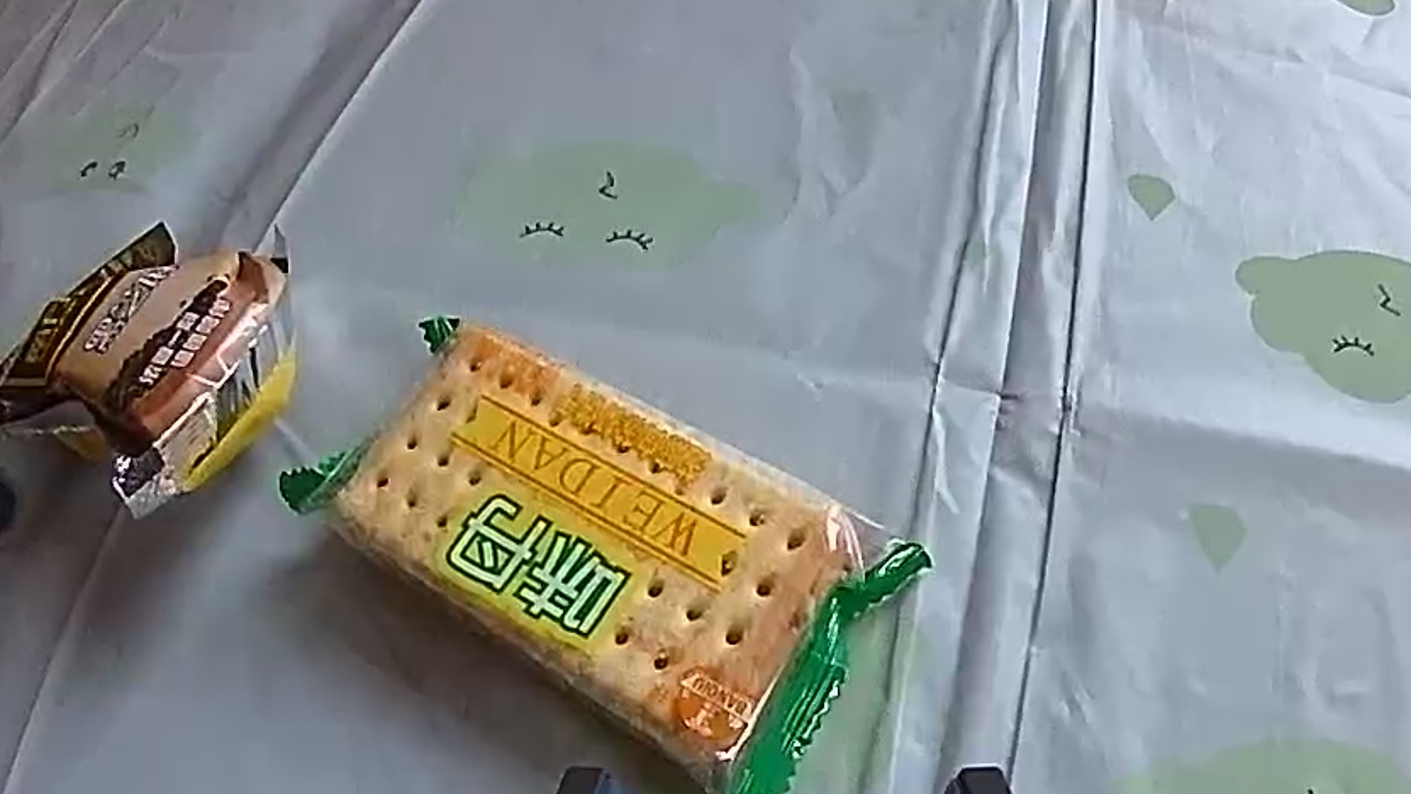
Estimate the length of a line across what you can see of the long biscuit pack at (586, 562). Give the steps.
Physical size ≈ 4.8 cm
Edges: (521, 652), (686, 428)
Size in pixels = √((686 - 521)² + (652 - 428)²) = 278 px
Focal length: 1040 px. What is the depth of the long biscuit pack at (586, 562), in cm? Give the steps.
Distance from the camera = focal length · physical size / size in pixels = 1040 · 4.8 / 278 = 18.0 cm
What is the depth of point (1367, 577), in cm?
17.7
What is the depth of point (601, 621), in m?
0.165
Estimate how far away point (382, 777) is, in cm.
17.2
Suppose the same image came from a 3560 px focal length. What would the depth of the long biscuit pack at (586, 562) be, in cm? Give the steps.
Distance from the camera = focal length · physical size / size in pixels = 3560 · 4.8 / 278 = 61.5 cm
